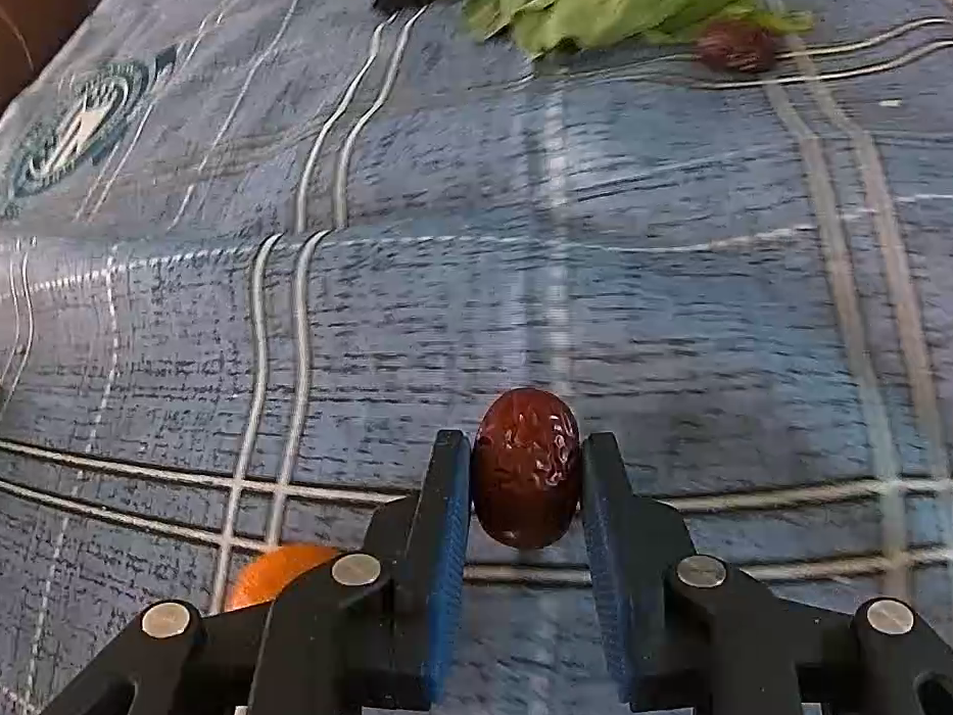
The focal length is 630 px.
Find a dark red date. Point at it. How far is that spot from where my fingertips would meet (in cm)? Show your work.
Where the fingertips would meet: pixel (522, 459), depth: about 12.9 cm
Dark red date: pixel (528, 467), depth: about 11.1 cm
Forward = object depth - fingertip depth = 11.1 - 12.9 = -1.8 cm
Right of the fingertips: about 0.1 cm
Down from the fingertips: about -0.4 cm
Total distance = sqrt(forward^2 + right^2 + down^2) = sqrt((-1.8)^2 + 0.1^2 + (-0.4)^2) = 1.8 cm
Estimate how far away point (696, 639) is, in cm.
6.7
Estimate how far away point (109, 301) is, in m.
0.187
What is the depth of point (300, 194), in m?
0.198
